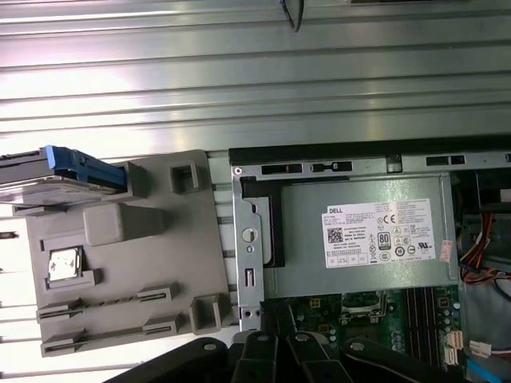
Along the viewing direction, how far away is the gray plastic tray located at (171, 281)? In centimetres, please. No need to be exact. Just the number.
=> 36
